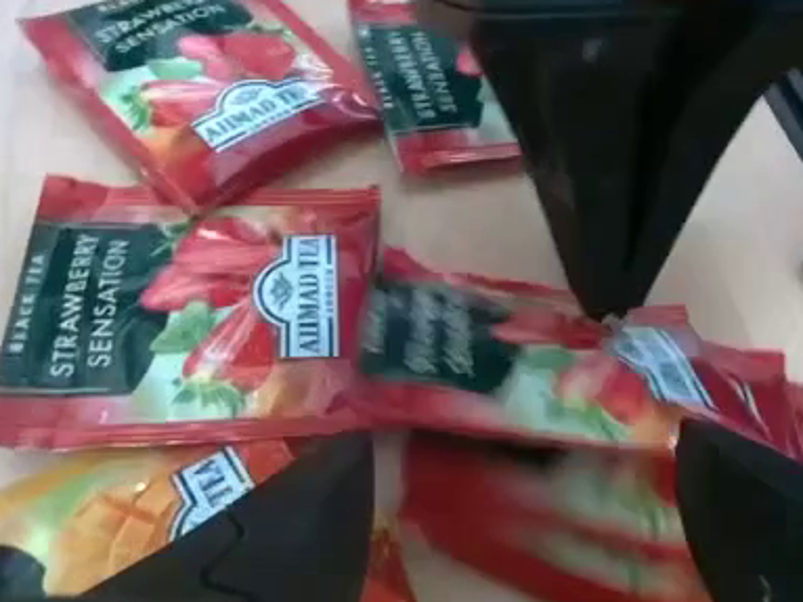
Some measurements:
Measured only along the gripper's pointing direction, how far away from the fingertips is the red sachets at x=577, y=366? Still 0.024 metres.
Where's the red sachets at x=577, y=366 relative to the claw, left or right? That's right.
